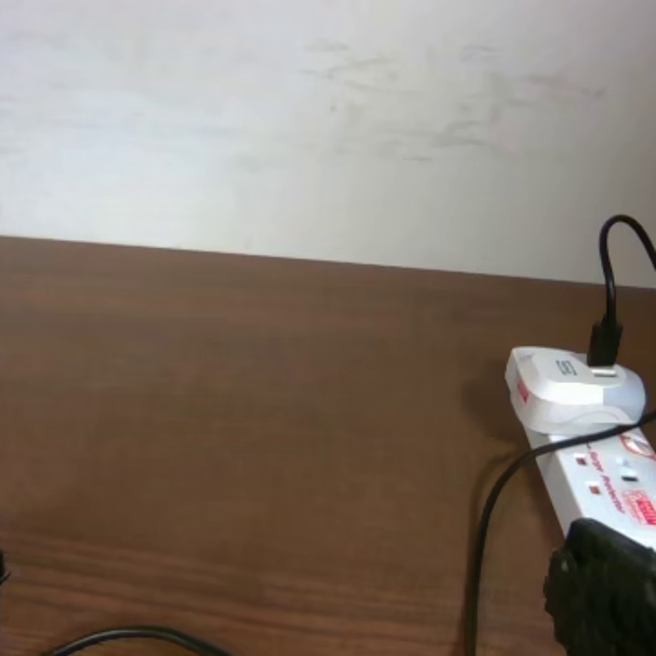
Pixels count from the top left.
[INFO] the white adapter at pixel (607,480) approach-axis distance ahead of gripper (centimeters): 18.3
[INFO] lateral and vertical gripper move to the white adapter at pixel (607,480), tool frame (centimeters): 17.5 right, then 13.6 down
